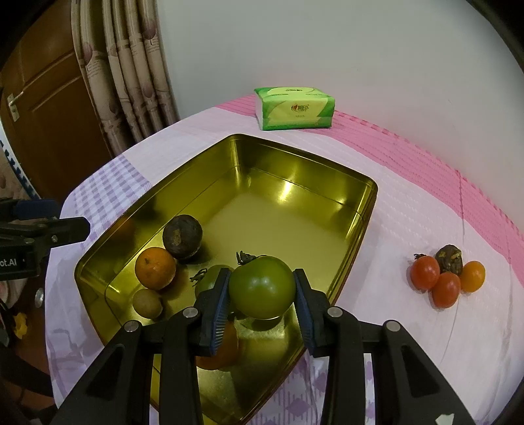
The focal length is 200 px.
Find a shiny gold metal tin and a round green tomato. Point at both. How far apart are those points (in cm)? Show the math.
Shiny gold metal tin: at (289, 183), depth ~ 22.9 cm
Round green tomato: at (262, 287), depth ~ 9.4 cm
Difference across the image ~ 8.3 cm
Depth difference = 22.9 - 9.4 = 13.5 cm
Total distance = sqrt(difference across the image**2 + depth difference**2) = sqrt(8.3**2 + 13.5**2) = 15.8 cm
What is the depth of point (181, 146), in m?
0.309
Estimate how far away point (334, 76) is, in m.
0.337
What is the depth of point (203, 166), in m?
0.209
